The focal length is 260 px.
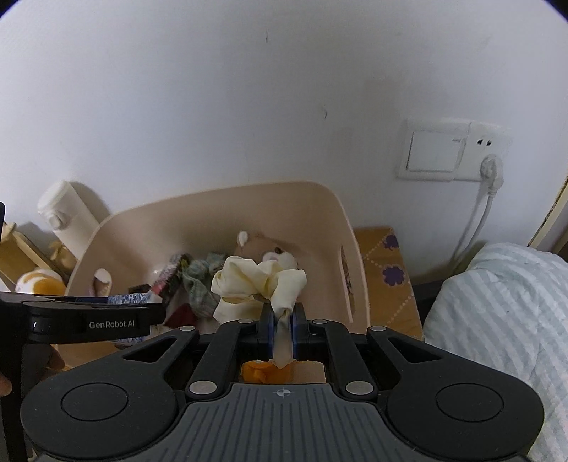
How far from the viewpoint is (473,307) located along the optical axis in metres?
0.232

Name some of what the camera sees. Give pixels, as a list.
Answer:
- cream scrunchie [259,281]

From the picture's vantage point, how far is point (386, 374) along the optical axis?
0.208 feet

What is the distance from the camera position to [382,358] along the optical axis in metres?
0.069

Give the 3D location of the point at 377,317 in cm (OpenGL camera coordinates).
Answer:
(10.4, -7.9, -25.8)

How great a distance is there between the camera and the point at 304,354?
0.088 m

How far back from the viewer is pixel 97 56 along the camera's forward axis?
0.547 ft

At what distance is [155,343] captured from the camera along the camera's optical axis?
73 mm

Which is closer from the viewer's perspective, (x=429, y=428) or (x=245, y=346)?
(x=429, y=428)

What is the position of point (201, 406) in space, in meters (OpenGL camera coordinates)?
(-0.017, -0.035, -0.047)

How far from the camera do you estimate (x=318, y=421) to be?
44mm

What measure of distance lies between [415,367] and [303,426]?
35mm

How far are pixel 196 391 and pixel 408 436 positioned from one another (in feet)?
0.158

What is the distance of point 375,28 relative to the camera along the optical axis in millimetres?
177

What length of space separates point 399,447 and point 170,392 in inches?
1.99

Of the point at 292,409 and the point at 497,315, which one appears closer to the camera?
the point at 292,409

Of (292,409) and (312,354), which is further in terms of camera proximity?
(312,354)

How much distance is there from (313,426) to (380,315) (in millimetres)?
242
